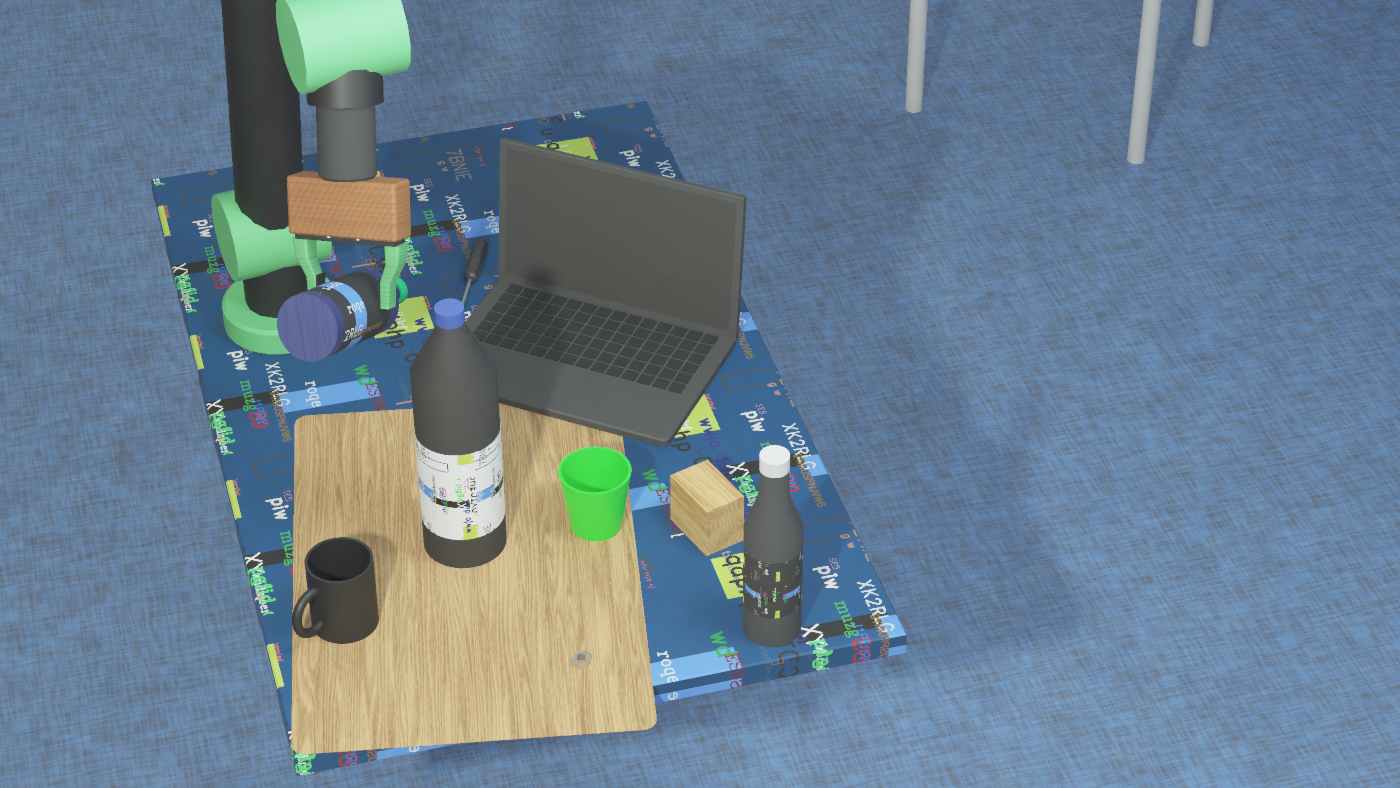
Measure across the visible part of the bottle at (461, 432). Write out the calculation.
True size ≈ 8.6 cm
Opposite edges: (415, 436), (500, 430)
Size in the image = sqrt((500 - 415)^2 + (436 - 430)^2) = 85 px
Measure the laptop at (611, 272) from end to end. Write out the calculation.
True size ≈ 29.7 cm
Opposite edges: (575, 422), (636, 169)
Size in the image = sqrt((636 - 575)^2 + (422 - 169)^2) = 260 px
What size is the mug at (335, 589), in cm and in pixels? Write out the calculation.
True size ≈ 10.6 cm
Opposite edges: (335, 538), (335, 642)
Size in the image = 642 - 538 = 104 px
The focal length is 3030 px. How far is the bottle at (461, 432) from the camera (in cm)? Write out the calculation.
Distance = focal length * true size / size in the image = 3030 * 8.6 / 85 = 306.6 cm
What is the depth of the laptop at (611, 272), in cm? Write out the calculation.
Distance = focal length * true size / size in the image = 3030 * 29.7 / 260 = 346.1 cm
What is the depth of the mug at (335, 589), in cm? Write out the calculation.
Distance = focal length * true size / size in the image = 3030 * 10.6 / 104 = 308.8 cm
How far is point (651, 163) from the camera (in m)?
3.765
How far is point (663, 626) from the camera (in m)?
3.117
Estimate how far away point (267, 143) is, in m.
3.284
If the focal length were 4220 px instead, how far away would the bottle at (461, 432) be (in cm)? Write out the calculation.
Distance = focal length * true size / size in the image = 4220 * 8.6 / 85 = 427.0 cm
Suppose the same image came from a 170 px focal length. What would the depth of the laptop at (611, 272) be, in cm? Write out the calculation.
Distance = focal length * true size / size in the image = 170 * 29.7 / 260 = 19.4 cm
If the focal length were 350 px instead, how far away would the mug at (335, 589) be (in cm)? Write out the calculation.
Distance = focal length * true size / size in the image = 350 * 10.6 / 104 = 35.7 cm
